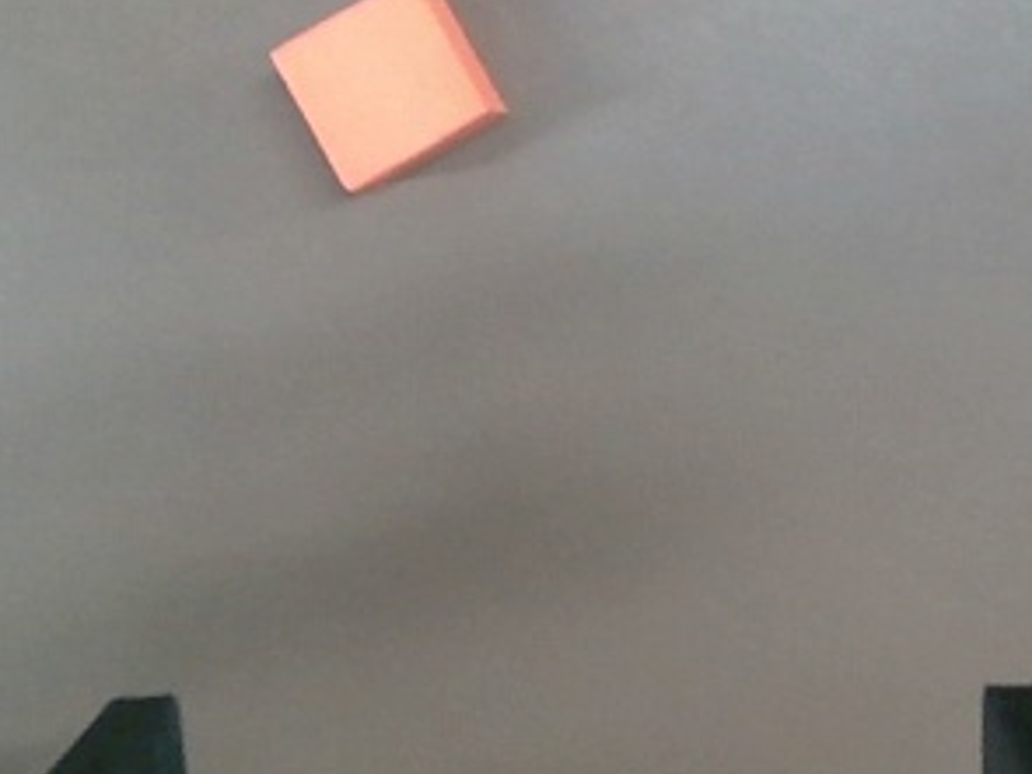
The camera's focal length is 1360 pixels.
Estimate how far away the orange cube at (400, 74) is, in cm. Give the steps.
Actual span ≈ 6.8 cm
Edge pixels: (309, 126), (468, 37)
Apparent span = sqrt((468 - 309)^2 + (126 - 37)^2) = 182 px
Distance = focal length * actual span / apparent span = 1360 * 6.8 / 182 = 50.8 cm
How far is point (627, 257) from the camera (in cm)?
56.9
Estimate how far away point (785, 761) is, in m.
0.584
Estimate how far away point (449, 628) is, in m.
0.583
